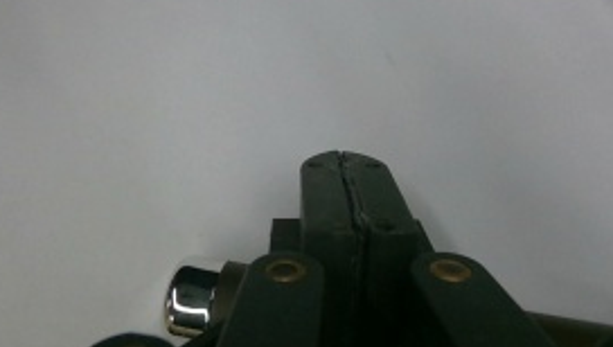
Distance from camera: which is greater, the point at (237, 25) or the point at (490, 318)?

Looks like the point at (237, 25).

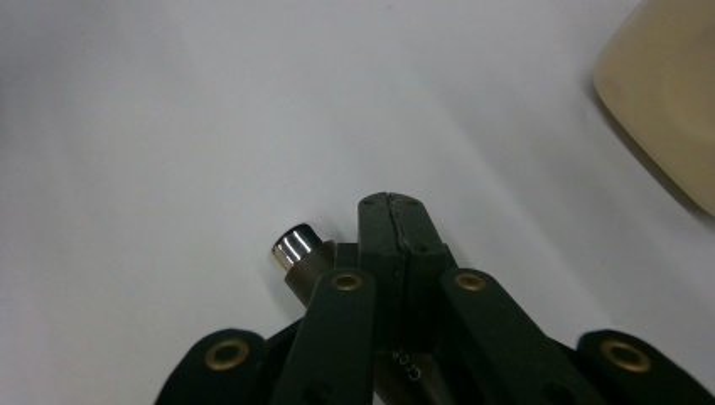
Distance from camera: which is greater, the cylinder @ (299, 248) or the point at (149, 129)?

Looks like the point at (149, 129).

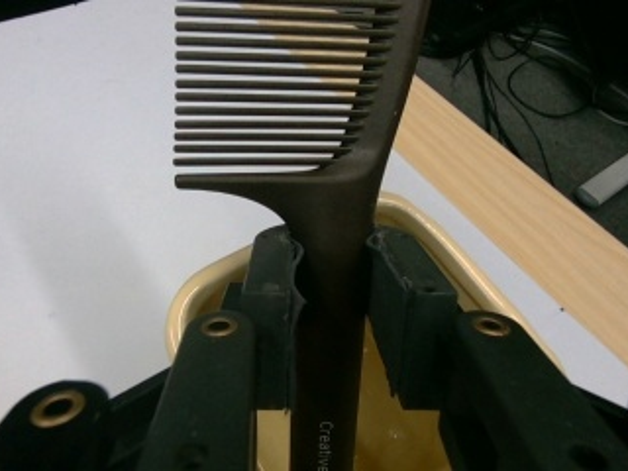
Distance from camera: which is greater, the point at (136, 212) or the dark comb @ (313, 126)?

Looks like the point at (136, 212).

